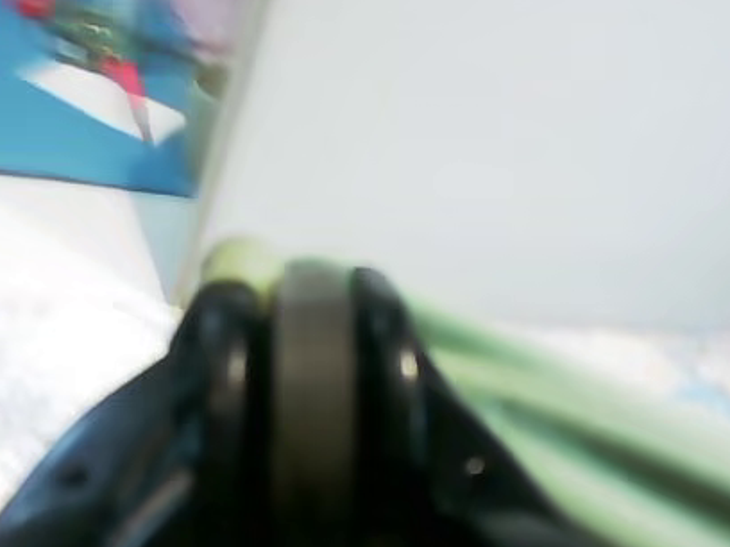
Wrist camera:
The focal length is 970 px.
Looking at this photo, what's the depth of the spot at pixel [593, 249]? (in centimetres)
Answer:
85 centimetres
Which is nearer to us in this shot, the spot at pixel [355, 83] or the spot at pixel [666, 133]?
Answer:
the spot at pixel [355, 83]
is the spot at pixel [117, 18] closer than 50 centimetres to the camera
Yes or no?
Answer:
no
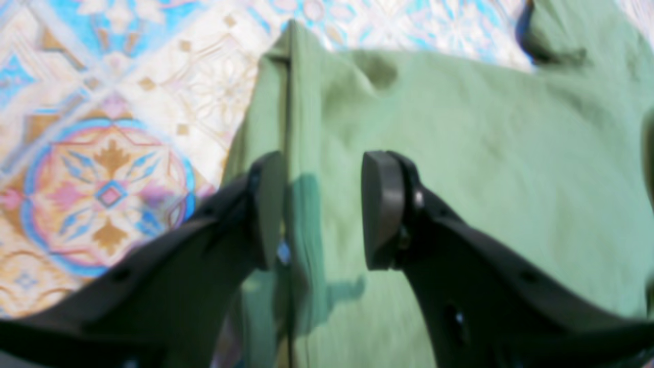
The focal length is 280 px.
Looking at this photo, what's the depth of the spot at pixel [163, 138]? (in centimetres)
Answer:
16 centimetres
Which is nearer to us in this shot, the spot at pixel [183, 248] or the spot at pixel [327, 29]?
Answer:
the spot at pixel [183, 248]
is the spot at pixel [30, 121] closer than 6 centimetres to the camera
Yes or no?
Answer:
no
